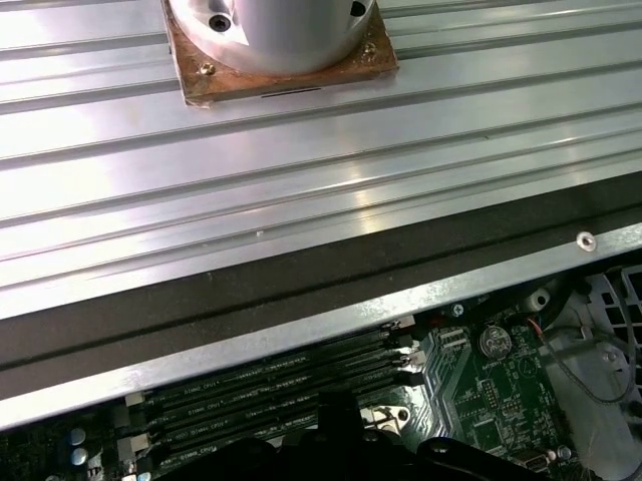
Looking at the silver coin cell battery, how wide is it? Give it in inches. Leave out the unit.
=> 0.8
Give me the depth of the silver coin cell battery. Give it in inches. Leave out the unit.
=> 9.2
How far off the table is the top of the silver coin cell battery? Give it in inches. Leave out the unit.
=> 1.3
